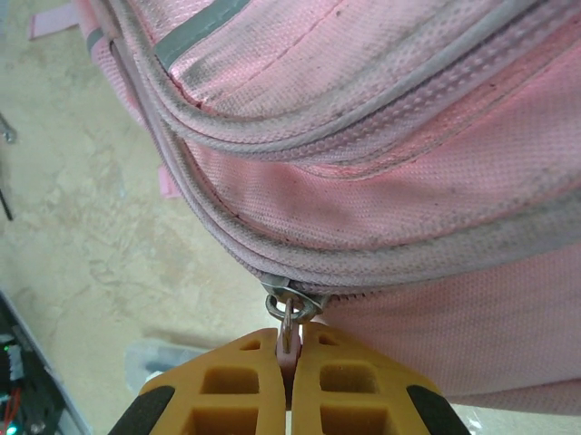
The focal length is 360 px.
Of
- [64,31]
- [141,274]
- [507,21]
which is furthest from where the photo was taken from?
[64,31]

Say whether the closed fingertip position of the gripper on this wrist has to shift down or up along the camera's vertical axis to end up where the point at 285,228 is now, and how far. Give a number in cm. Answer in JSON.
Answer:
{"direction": "up", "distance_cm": 3.1}

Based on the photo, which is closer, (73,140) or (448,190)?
(448,190)

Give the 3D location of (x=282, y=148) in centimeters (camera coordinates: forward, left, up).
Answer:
(6.7, 0.1, 1.3)

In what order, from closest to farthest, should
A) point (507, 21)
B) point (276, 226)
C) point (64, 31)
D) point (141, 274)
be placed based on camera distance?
1. point (507, 21)
2. point (276, 226)
3. point (141, 274)
4. point (64, 31)

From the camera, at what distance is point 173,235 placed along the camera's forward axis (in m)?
0.273

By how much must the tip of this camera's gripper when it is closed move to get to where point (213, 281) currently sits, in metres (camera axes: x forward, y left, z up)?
(0.157, 0.053, -0.012)

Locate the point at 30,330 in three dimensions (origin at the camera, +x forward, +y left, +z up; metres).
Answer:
(0.400, 0.291, -0.130)

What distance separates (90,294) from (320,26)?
34.9 cm

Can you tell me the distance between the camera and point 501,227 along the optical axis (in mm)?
56

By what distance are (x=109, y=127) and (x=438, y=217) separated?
13.05 inches

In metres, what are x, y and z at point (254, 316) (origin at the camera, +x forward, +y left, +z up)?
(0.231, 0.022, -0.066)

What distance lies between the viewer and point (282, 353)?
0.245 ft

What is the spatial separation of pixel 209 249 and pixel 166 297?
0.060m

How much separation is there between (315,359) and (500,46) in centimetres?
6.3

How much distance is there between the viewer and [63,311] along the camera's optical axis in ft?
1.188

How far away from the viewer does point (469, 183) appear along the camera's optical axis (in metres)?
0.060

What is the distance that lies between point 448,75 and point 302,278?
0.045 m

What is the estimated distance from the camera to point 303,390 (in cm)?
6.2

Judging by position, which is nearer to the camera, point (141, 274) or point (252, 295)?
point (252, 295)

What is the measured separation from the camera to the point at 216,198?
84mm

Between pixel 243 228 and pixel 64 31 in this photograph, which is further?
pixel 64 31

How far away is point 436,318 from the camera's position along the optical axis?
0.273 feet

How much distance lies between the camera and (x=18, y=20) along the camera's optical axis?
0.427 meters

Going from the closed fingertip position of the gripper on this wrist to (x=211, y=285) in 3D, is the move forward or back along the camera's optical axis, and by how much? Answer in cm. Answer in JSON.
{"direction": "forward", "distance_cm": 15.8}

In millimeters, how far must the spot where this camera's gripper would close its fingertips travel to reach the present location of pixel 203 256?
174

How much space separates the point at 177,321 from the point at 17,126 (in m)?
0.343
